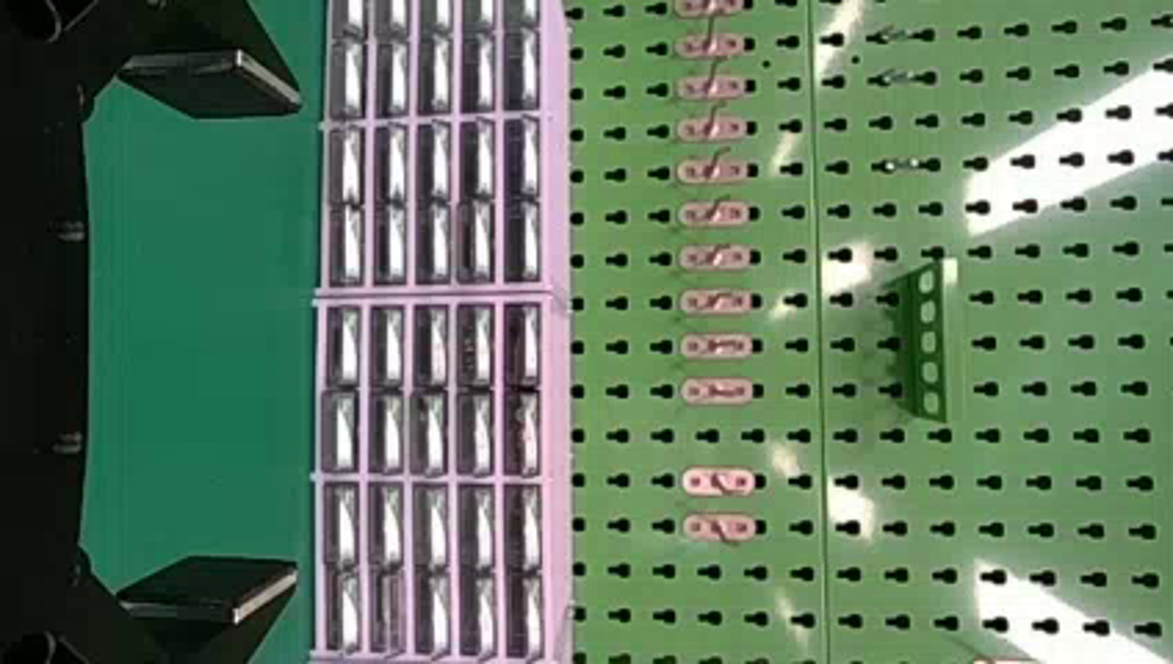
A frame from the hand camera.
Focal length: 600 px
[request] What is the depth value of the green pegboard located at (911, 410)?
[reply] About 637 millimetres.
